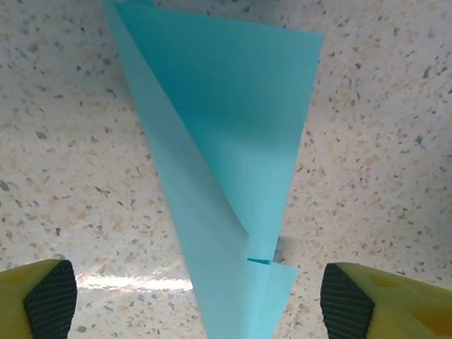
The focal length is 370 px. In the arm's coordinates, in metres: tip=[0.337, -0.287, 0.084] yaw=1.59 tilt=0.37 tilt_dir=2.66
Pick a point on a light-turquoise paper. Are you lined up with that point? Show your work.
Light-turquoise paper: pixel (222, 87)
Going straight down, the gripper lands at: (169, 198)
Gap right in the picture ≈ 0.020 m
Gap up in the picture ≈ 0.049 m
Picture right, in the arm's axes = (cos(yaw), sin(yaw)) = (cos(1.59), sin(1.59)) = (-0.019, 1.000)
Picture up, in the arm's axes = (-sin(yaw), cos(yaw)) = (-1.000, -0.019)
Move = gap right × picture right + gap up × picture up = 0.020 × (-0.019, 1.000) + 0.049 × (-1.000, -0.019) = (-0.049, 0.019) m
Target = tip + move = (0.337, -0.287) + (-0.049, 0.019) = (0.288, -0.268) m
Distance to move = √((-0.049)² + 0.019²) = 0.053 m
Lined up (within 0.02 m)? 0.053 ≥ 0.02, so no
